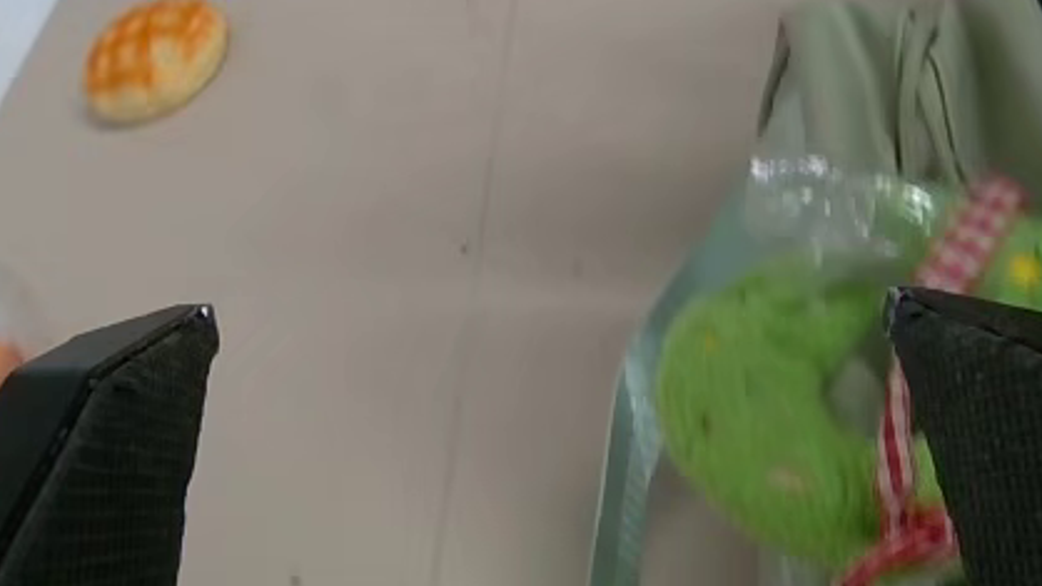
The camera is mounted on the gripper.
One statement says the green pouch is right of the image centre; another says it is left. Which should be accepted, the first or the second?
the first
Which way, left or right in the camera view, would the green pouch need to slide to close the horizontal gap with the bun?
left
Suppose one were moved onto the camera's line of sight to the other, both keeping their distances. Which of the bun or the green pouch would do the blocking?
the green pouch
Would an on-camera flash light the green pouch more strongly than the bun?
yes
